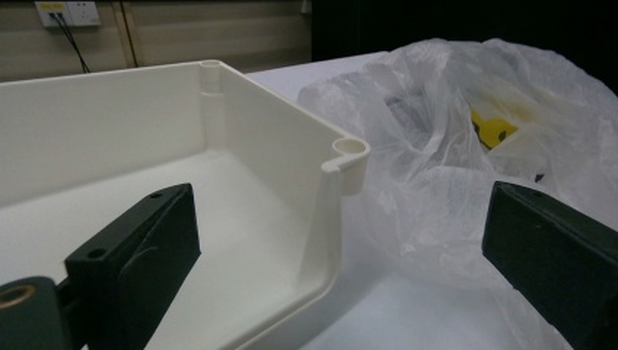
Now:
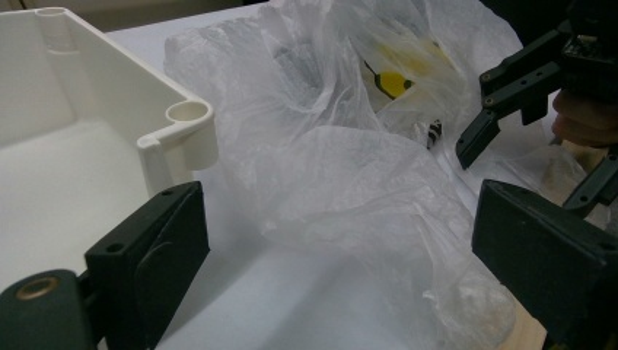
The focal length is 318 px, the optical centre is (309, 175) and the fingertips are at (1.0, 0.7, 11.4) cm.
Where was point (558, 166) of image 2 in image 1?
out of view
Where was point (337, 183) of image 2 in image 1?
[469, 215]
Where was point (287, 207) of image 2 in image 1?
[425, 234]
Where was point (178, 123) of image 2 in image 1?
[346, 154]
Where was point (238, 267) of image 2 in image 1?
[362, 289]
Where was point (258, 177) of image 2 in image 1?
[397, 204]
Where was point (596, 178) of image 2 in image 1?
out of view
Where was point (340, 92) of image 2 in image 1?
[451, 136]
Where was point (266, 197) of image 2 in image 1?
[404, 223]
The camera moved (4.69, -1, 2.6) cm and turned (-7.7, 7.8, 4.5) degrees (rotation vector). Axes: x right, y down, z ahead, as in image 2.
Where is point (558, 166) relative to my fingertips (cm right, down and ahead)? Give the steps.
Same point in image 1: out of view, so can't triangulate
Depth ≈ 24.9 cm
Right of the camera ≈ 19.8 cm
Down from the camera ≈ -0.7 cm
Offset = (right, down, depth) - fingertips = (19.8, -0.7, 24.9) - (1.0, 0.7, 11.4) = (18.8, -1.4, 13.5) cm
Between the fingers? no
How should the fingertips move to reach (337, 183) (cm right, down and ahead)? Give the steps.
Same point in image 1: (469, 215)
Lens distortion: small
Without the rotation = (469, 215) rotated by (7.7, -7.8, -4.5) degrees = (418, 161)
Parallax in x = 418 - 337 = 81 px
Pixels from centre = 418 - 309 = 109 px
Depth = (focal length × move right - pixels from centre × move ahead) / parallax = (318 × 4.69 - 109 × 2.6) / 81 = (1491.42 - 283.4) / 81 = 1208.02 / 81 = 14.9 cm
Right of the camera = (x - centre x) × depth / focal length = (337 - 309) × 14.9 / 318 = 1.3 cm
Down from the camera = (y - centre y) × depth / focal length = (183 - 175) × 14.9 / 318 = 0.4 cm
Offset = (right, down, depth) - fingertips = (1.3, 0.4, 14.9) - (1.0, 0.7, 11.4) = (0.3, -0.3, 3.5) cm
Between the fingers? no
